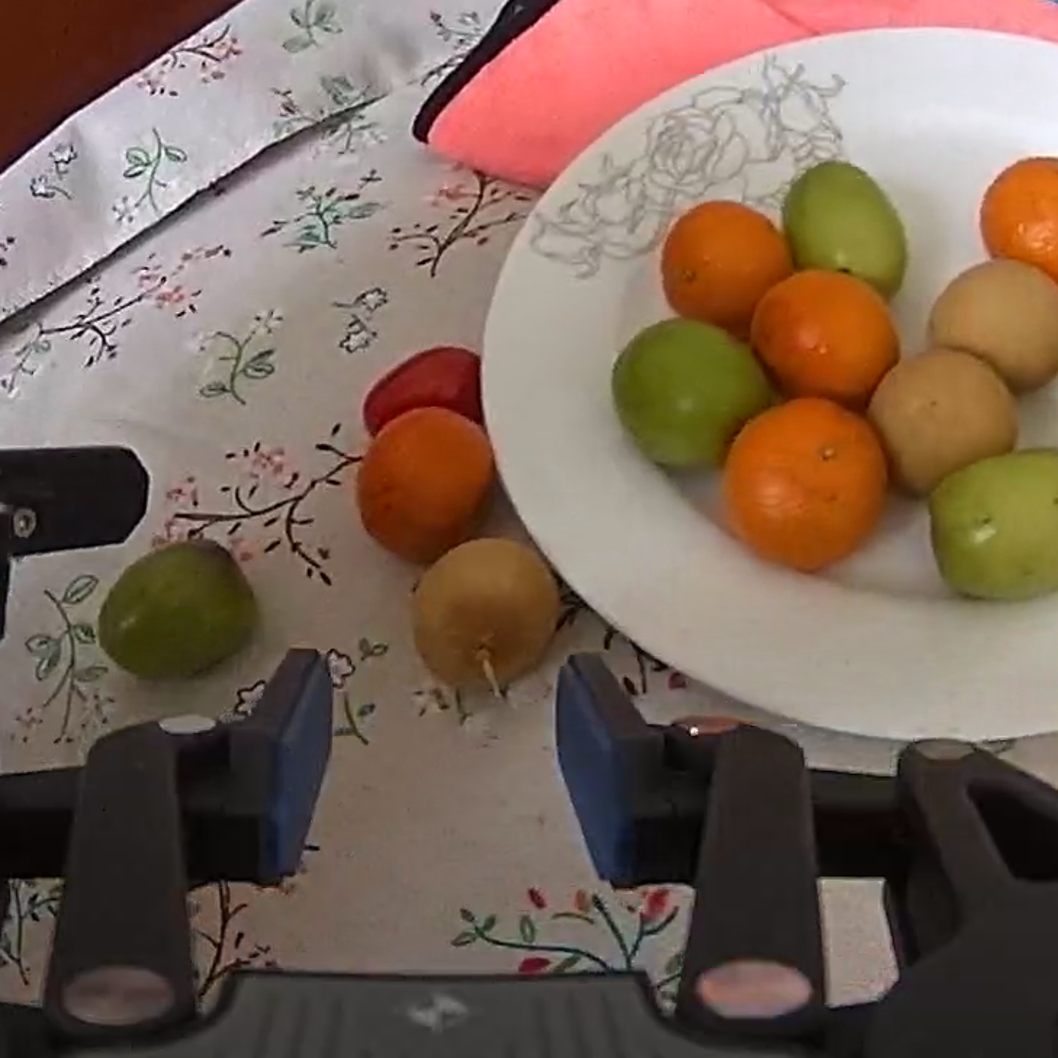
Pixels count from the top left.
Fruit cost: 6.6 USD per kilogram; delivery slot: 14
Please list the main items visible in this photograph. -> Assorted fruit, plate, floral tablecloth, pink item, gripper
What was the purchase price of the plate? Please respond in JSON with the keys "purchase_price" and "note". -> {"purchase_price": null, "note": "The purchase price cannot be determined from the photograph."}
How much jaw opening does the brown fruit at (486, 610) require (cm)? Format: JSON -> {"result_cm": 2.9}
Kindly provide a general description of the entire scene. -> A robotic gripper with blue pads is positioned over a table covered with a floral cloth. Several round fruits rest on the cloth, while others are gathered on a plate to the right. A bright pink item lies behind the plate.
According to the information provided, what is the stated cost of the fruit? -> 6.6 USD per kilogram
